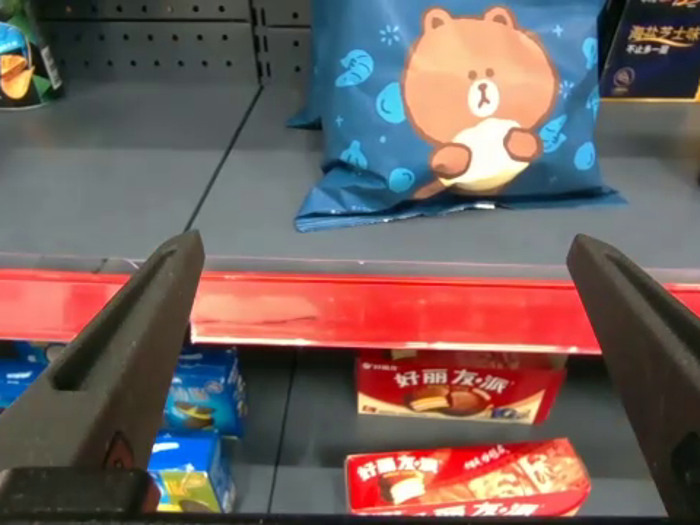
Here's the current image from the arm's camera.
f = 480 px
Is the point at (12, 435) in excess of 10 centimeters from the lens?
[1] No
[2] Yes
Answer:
[1] No
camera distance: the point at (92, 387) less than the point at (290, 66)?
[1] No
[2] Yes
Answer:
[2] Yes
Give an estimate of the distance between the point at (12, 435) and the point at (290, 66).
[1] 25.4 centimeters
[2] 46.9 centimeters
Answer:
[2] 46.9 centimeters
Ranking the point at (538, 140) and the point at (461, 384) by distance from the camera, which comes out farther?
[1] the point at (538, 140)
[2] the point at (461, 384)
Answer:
[2] the point at (461, 384)
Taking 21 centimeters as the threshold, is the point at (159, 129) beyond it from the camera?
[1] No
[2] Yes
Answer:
[2] Yes
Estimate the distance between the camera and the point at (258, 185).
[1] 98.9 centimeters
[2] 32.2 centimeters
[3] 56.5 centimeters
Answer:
[2] 32.2 centimeters
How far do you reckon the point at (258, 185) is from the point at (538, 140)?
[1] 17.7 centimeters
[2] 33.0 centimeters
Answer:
[1] 17.7 centimeters
